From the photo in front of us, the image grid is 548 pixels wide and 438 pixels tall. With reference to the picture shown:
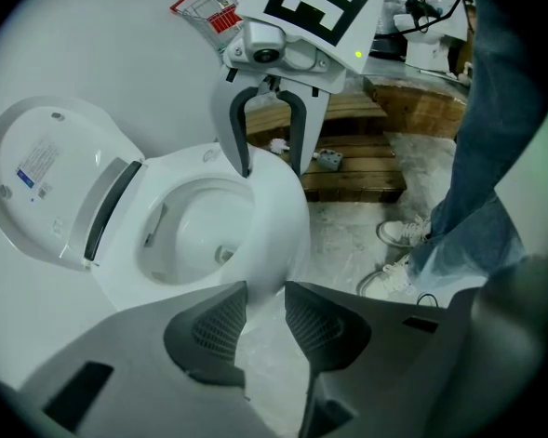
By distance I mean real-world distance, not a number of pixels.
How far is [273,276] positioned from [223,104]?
0.159 metres

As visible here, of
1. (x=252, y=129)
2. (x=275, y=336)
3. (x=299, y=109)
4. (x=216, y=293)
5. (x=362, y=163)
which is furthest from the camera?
(x=252, y=129)

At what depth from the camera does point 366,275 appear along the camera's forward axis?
1.505ft

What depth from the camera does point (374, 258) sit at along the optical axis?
1.545 feet

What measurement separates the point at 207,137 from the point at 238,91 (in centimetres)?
87.5

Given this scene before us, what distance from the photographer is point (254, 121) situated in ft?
2.496

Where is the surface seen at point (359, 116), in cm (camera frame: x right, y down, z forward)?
(41.2, -47.7, 52.1)

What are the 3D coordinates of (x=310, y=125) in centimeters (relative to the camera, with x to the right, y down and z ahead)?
(3.5, -8.8, 11.5)

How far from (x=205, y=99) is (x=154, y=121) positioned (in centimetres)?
42.7

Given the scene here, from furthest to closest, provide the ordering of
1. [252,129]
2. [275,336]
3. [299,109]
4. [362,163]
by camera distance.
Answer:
[252,129], [362,163], [275,336], [299,109]

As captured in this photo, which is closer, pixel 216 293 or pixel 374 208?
pixel 216 293

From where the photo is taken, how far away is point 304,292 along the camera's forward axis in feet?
0.302

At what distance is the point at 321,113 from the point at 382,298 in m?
0.561

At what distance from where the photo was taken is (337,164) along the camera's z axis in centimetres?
51.6

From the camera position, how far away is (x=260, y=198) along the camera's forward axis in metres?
0.140

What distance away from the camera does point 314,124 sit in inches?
4.49

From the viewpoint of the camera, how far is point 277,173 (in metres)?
0.151

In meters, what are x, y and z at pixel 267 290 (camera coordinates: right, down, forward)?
(-0.005, 0.065, 0.120)

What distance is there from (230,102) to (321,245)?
1.787 feet

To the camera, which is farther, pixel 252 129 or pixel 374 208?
pixel 252 129

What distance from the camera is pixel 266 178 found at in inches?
5.98

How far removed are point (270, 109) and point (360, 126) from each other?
0.564 meters

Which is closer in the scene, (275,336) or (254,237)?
(254,237)
